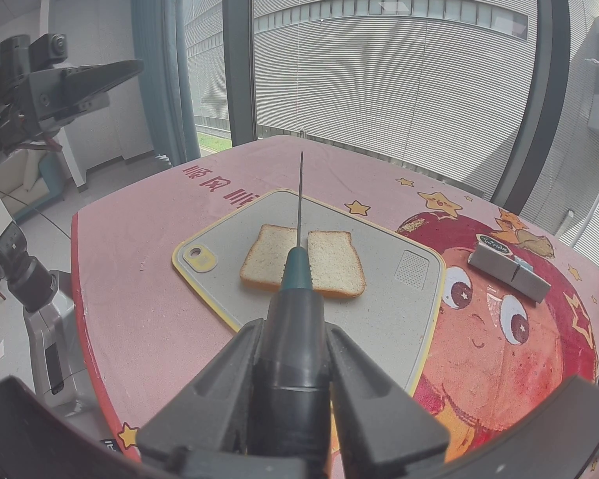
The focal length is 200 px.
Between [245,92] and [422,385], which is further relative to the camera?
[245,92]

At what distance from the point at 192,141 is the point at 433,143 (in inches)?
68.75

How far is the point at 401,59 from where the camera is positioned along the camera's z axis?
0.550 meters

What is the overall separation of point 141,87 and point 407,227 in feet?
10.697

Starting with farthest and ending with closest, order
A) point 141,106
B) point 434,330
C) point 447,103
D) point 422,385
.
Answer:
point 141,106
point 447,103
point 434,330
point 422,385

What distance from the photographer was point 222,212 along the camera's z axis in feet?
0.890

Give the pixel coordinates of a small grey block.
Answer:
[507, 270]

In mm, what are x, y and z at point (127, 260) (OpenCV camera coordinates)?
(-202, 29, 196)

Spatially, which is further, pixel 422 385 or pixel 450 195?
pixel 450 195

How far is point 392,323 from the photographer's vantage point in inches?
6.14

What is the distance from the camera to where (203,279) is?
0.602 feet

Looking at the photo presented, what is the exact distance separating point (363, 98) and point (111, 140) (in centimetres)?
366.2

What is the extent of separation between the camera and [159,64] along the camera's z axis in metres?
1.100

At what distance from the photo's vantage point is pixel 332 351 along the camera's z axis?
0.220 ft

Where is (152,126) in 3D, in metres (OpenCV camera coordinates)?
(-1.936, -1.446, 2.055)

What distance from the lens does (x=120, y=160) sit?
2557mm

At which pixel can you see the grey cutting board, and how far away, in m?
(390,311), 0.165 m

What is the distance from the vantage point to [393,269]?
200mm

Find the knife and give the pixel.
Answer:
(301,194)
